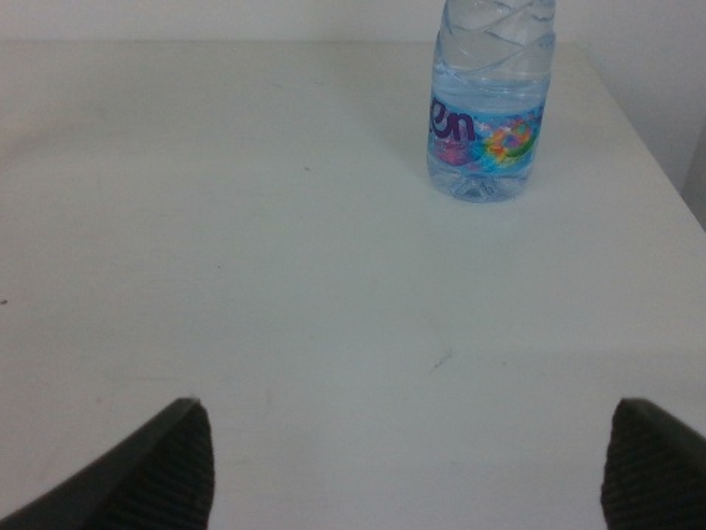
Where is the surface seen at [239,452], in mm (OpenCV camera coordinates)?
(-45, 74, 265)

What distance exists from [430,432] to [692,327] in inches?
5.64

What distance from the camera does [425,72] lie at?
0.546 meters

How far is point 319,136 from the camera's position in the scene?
46.2cm

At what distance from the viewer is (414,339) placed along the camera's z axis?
0.310 metres

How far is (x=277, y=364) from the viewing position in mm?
300

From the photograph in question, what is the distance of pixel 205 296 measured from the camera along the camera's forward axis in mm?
335

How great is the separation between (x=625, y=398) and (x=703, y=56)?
44.2 centimetres

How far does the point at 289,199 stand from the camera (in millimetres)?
401

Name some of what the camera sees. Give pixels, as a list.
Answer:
- water bottle (491, 105)

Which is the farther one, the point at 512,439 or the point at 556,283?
the point at 556,283

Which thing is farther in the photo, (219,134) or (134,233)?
(219,134)

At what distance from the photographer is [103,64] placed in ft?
1.821

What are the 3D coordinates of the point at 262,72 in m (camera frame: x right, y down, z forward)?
(-0.073, -0.155, 0.543)

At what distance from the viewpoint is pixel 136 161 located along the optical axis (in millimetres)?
437

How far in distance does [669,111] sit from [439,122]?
14.30 inches

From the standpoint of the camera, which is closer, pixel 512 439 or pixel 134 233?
pixel 512 439

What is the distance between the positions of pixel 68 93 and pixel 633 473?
51.1 centimetres
